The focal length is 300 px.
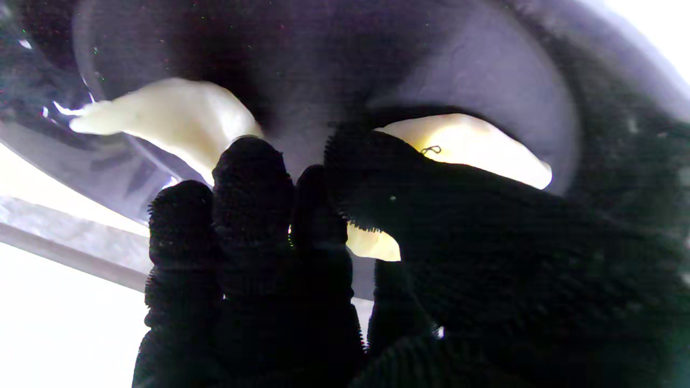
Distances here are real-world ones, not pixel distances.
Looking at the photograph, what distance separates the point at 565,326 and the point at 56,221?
55.9 cm

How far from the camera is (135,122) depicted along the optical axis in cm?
8.6

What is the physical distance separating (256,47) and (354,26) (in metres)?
0.029

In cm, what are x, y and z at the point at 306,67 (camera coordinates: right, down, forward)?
(-0.8, -3.7, 8.4)

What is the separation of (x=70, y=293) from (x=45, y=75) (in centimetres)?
39.9

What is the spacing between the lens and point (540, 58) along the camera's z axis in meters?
0.066

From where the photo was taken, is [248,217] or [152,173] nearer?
[248,217]

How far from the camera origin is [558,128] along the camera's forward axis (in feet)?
0.266

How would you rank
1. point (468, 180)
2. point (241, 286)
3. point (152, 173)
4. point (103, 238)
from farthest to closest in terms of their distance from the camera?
point (103, 238) → point (152, 173) → point (241, 286) → point (468, 180)

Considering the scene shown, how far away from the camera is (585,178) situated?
8.8 cm

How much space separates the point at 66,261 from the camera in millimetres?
386

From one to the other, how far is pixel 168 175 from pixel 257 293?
0.380ft

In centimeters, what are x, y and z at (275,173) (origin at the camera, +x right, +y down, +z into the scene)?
(-1.7, -0.6, 8.4)

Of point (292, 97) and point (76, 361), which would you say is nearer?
point (292, 97)

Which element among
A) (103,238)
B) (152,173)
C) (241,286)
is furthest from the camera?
(103,238)

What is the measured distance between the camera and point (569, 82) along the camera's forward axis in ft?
0.226

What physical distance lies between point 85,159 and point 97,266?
353 millimetres

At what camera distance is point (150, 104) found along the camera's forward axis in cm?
8.7

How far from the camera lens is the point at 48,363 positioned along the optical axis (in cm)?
33.2

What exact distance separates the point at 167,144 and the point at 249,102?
0.030 meters

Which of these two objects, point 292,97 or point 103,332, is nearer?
point 292,97

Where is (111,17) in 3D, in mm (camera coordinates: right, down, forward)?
(-64, -51, 83)

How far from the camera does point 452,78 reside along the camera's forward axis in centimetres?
7.6
